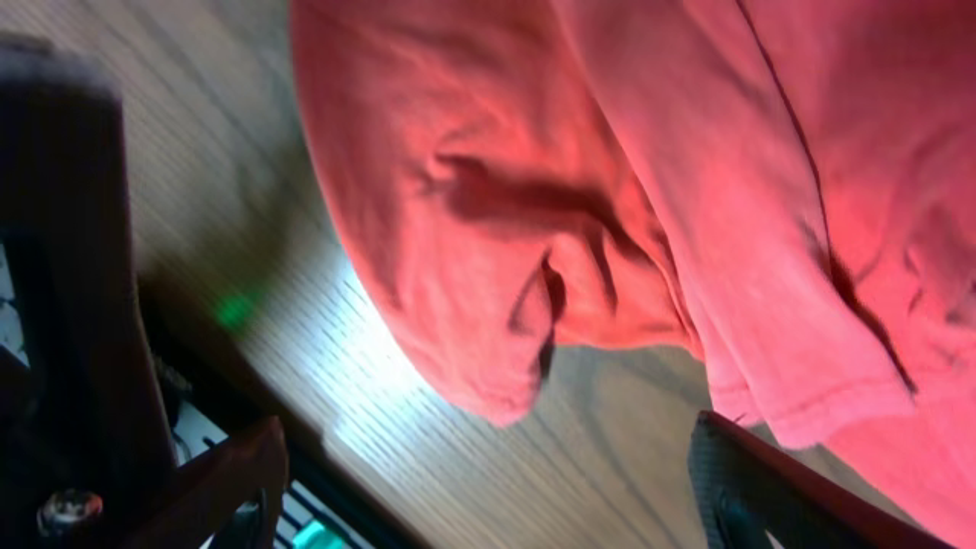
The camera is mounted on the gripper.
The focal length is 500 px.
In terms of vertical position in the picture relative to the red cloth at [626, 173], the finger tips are further down.
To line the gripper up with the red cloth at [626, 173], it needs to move 0.054 m to the right.
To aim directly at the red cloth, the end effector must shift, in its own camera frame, up.
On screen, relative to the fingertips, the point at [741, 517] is lower.
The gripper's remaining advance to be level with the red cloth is 0.119 m.
